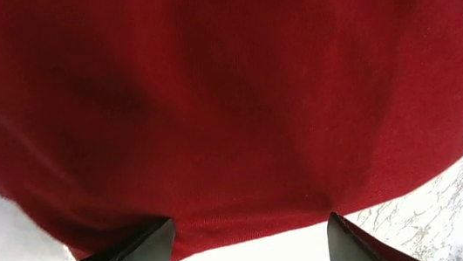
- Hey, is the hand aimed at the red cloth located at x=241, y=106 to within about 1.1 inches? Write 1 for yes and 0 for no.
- 0
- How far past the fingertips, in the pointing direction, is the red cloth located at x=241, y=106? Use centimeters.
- Measured along the approach axis, the fingertips are short of the red cloth located at x=241, y=106 by 2.0 centimeters.
